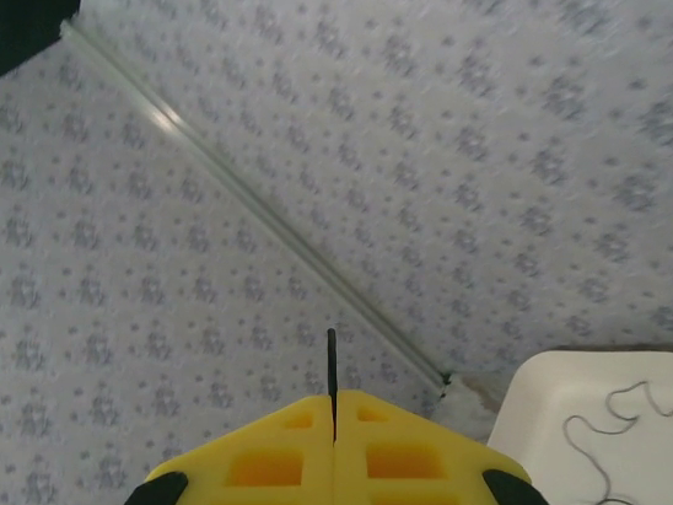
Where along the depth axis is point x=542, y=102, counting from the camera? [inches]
~18 in
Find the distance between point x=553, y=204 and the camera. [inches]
~22 in
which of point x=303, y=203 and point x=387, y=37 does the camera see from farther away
Point x=303, y=203
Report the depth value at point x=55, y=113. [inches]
~29 in
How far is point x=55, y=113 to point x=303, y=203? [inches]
~16 in
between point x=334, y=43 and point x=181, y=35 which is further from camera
Point x=181, y=35
